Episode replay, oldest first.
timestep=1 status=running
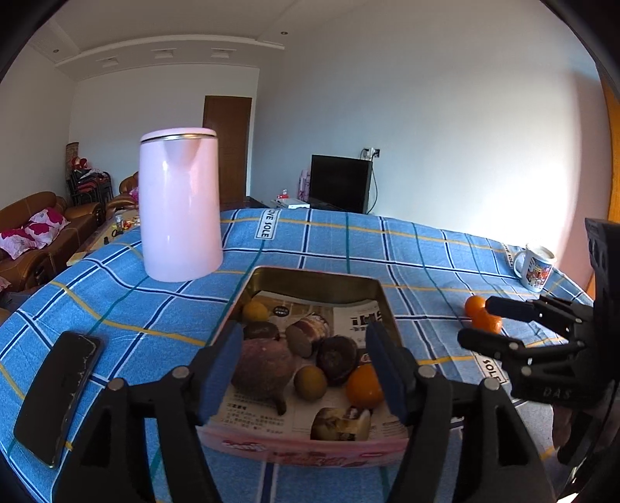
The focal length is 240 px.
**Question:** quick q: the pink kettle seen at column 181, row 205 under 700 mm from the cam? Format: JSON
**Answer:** {"estimate": true}

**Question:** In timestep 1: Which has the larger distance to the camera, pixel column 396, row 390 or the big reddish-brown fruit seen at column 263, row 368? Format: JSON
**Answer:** {"estimate": "big reddish-brown fruit seen at column 263, row 368"}

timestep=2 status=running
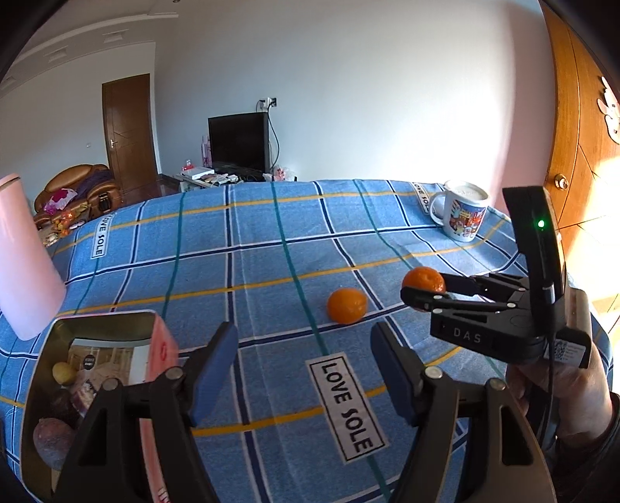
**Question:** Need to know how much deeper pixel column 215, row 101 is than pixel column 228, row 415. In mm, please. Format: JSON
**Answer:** {"estimate_mm": 1635}

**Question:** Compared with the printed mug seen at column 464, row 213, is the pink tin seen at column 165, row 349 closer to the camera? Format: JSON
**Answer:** {"estimate": true}

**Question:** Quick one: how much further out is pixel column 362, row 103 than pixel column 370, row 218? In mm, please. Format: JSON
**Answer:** {"estimate_mm": 644}

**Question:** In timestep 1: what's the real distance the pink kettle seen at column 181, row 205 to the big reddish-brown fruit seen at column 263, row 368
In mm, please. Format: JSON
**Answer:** {"estimate_mm": 240}

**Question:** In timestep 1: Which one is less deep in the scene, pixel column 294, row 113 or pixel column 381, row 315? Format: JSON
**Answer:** {"estimate": "pixel column 381, row 315"}

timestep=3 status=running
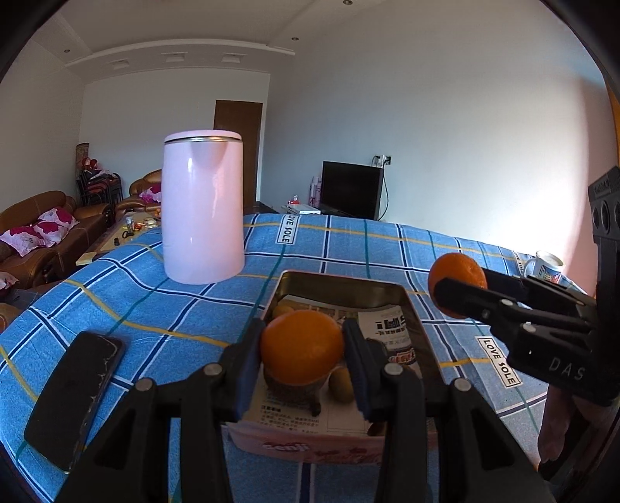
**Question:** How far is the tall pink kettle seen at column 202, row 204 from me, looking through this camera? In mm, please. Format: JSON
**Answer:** {"estimate_mm": 285}

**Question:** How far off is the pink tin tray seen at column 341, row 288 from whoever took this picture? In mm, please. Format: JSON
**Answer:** {"estimate_mm": 285}

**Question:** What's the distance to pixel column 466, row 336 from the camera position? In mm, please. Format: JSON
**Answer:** {"estimate_mm": 248}

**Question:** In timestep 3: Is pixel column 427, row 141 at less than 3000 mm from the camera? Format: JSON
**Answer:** {"estimate": true}

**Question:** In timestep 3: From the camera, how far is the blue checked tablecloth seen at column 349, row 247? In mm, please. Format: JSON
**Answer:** {"estimate_mm": 446}

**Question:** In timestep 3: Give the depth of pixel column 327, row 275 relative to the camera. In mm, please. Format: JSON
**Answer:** {"estimate_mm": 280}

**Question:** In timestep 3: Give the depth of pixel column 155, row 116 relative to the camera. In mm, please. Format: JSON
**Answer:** {"estimate_mm": 2770}

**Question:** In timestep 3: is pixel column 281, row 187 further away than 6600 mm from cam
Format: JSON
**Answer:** {"estimate": false}

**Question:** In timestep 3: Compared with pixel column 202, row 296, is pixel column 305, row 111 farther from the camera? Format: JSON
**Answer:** {"estimate": true}

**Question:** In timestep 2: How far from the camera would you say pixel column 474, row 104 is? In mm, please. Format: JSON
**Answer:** {"estimate_mm": 657}

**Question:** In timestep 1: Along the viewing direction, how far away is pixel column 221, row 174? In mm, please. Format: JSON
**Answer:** {"estimate_mm": 3953}

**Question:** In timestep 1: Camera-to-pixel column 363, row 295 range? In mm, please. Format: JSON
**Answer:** {"estimate_mm": 283}

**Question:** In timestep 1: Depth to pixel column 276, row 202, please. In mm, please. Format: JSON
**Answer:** {"estimate_mm": 2424}

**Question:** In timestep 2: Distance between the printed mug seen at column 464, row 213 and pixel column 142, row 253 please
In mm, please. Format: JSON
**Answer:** {"estimate_mm": 533}

